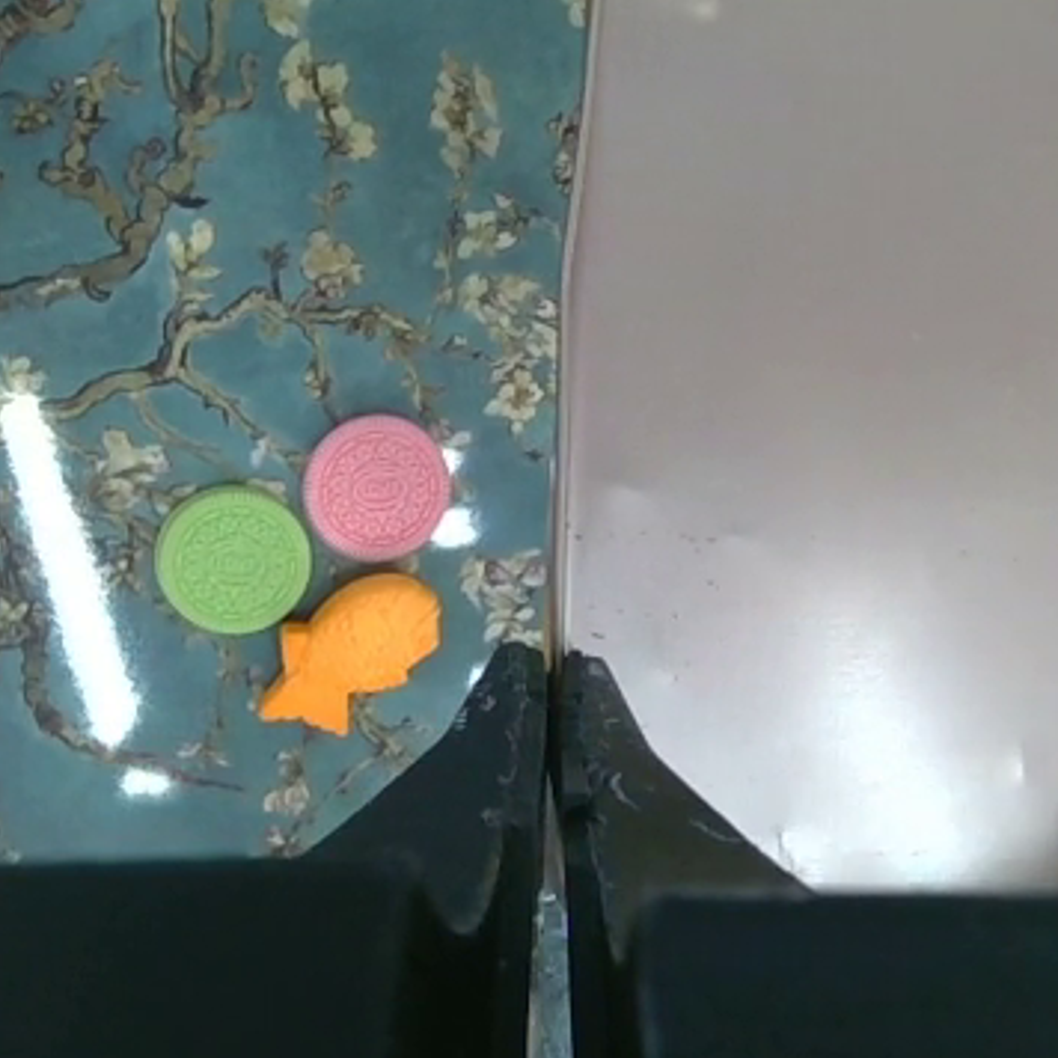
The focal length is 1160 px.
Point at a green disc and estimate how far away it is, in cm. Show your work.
Position in the image: (233, 548)
Edges: (179, 507), (286, 614)
Size in the image = √((286 − 179)² + (614 − 507)²) = 151 px
Physical size ≈ 4.4 cm
Depth = focal length × physical size / size in the image = 1160 × 4.4 / 151 = 33.8 cm
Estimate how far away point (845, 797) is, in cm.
16.9
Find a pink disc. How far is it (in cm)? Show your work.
Position in the image: (378, 485)
Edges: (304, 488), (450, 488)
Size in the image = 450 − 304 = 146 px
Physical size ≈ 4.4 cm
Depth = focal length × physical size / size in the image = 1160 × 4.4 / 146 = 35.0 cm
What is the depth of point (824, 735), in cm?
16.9
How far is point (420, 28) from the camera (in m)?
0.332
